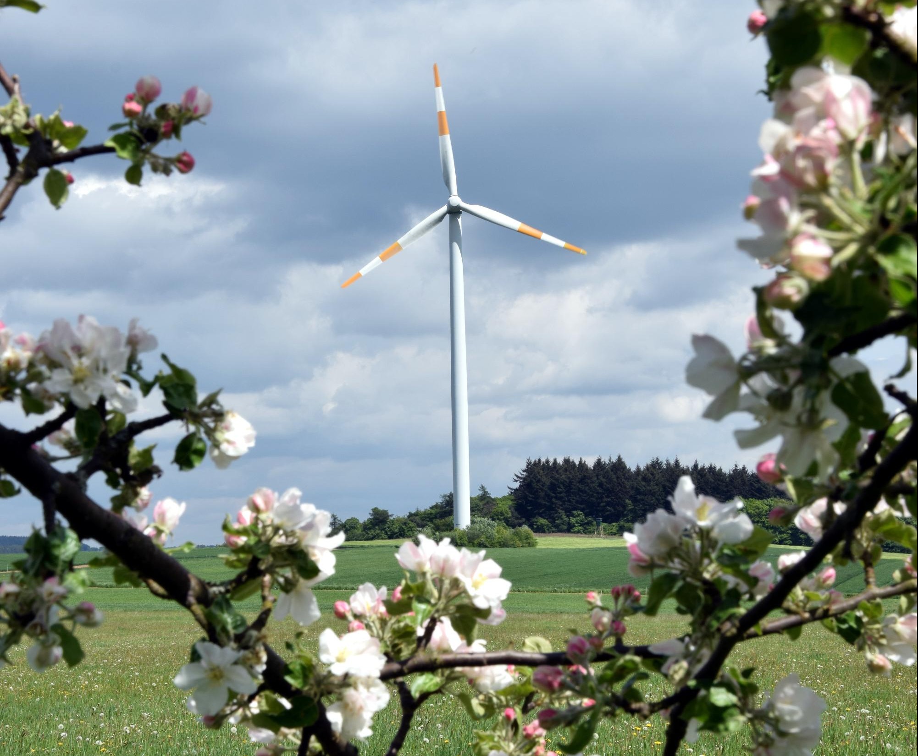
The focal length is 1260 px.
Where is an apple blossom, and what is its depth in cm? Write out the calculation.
Location: (87, 363)
Opposite edges: (52, 328), (133, 409)
Size in pixels = sqrt((133 - 52)**2 + (409 - 328)**2) = 115 px
Physical size ~ 6.1 cm
Depth = focal length * physical size / size in pixels = 1260 * 6.1 / 115 = 66.8 cm
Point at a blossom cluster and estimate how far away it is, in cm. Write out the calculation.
Location: (157, 127)
Opposite edges: (127, 177), (193, 86)
Size in pixels = sqrt((193 - 127)**2 + (177 - 86)**2) = 112 px
Physical size ~ 6.3 cm
Depth = focal length * physical size / size in pixels = 1260 * 6.3 / 112 = 70.9 cm
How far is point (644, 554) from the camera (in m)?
0.671
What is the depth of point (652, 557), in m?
0.671
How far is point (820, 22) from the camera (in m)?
0.634
